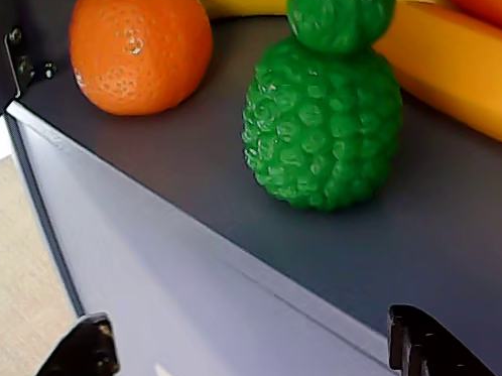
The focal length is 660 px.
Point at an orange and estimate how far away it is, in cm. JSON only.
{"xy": [140, 42], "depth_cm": 20.9}
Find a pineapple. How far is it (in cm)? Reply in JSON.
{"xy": [326, 127], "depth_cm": 15.7}
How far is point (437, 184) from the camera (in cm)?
18.8
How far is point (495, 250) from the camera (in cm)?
16.7
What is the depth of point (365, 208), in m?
0.18
